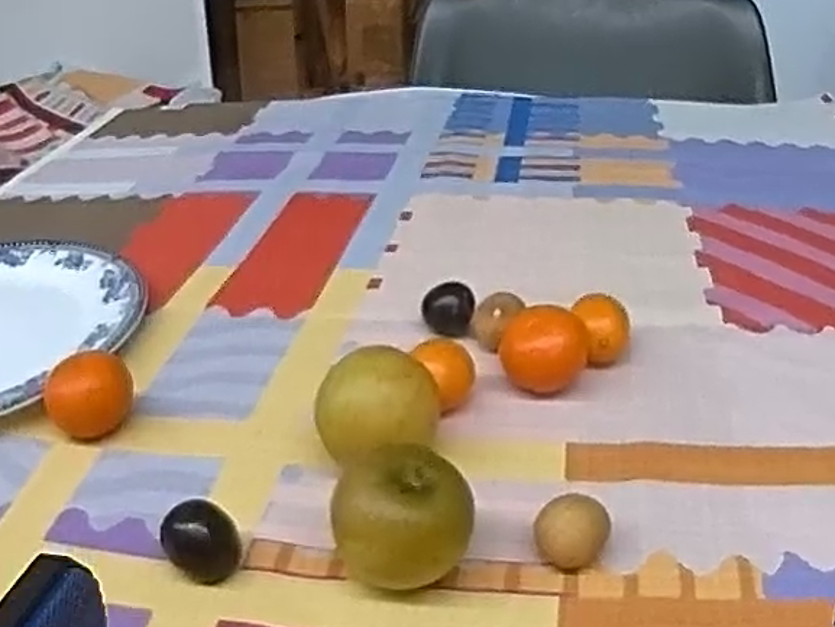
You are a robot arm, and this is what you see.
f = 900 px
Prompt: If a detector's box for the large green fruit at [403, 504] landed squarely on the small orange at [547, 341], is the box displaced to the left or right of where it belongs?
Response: right

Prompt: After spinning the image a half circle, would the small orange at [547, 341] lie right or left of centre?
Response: left

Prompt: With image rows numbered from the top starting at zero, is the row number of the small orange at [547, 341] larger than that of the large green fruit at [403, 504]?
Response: no

